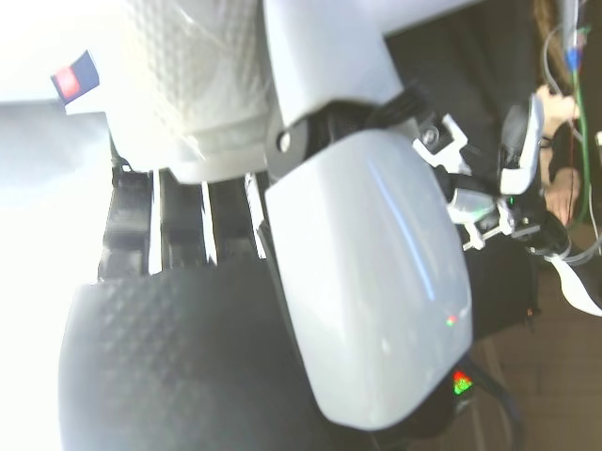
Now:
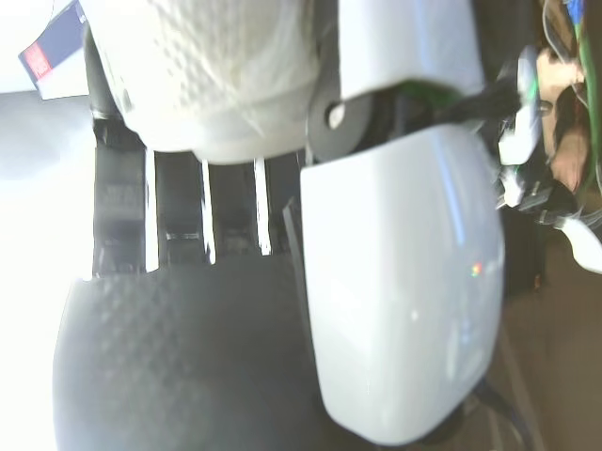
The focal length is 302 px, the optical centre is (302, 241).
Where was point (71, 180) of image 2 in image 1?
[87, 192]
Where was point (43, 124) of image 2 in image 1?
[65, 138]
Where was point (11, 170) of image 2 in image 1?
[32, 179]
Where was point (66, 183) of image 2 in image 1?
[82, 194]
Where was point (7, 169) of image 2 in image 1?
[29, 178]
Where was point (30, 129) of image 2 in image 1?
[53, 141]
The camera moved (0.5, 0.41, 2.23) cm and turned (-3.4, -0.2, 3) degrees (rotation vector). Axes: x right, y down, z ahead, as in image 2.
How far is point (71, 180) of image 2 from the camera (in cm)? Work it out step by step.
In image 1: (87, 192)
Lens distortion: too large to triangulate
Depth by eye ~ 44.4 cm
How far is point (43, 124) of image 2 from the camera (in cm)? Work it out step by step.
In image 1: (65, 138)
Lens distortion: too large to triangulate
Depth by eye ~ 43.5 cm
